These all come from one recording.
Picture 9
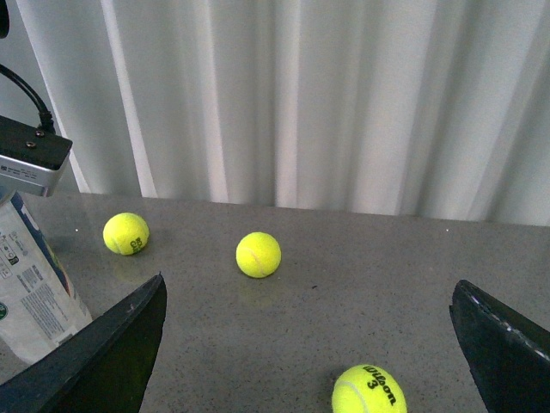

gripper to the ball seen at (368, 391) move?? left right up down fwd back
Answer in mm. Right by 77 millimetres, down by 227 millimetres, forward by 110 millimetres.
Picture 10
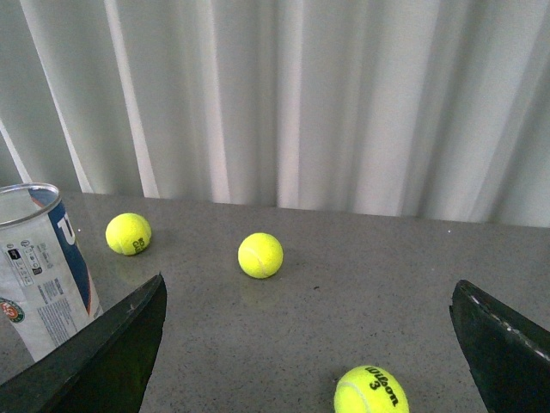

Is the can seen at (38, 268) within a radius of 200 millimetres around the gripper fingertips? No.
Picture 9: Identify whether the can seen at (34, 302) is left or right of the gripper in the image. Left.
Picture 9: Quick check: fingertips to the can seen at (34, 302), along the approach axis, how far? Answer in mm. 151 millimetres.
